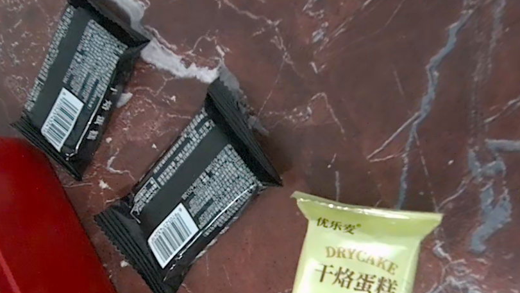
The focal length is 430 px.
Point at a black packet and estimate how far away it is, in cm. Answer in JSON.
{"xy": [201, 184], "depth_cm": 19.0}
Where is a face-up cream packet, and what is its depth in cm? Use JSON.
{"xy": [363, 243], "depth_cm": 16.5}
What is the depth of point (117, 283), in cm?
22.9
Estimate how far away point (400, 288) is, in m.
0.161
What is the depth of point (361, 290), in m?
0.166
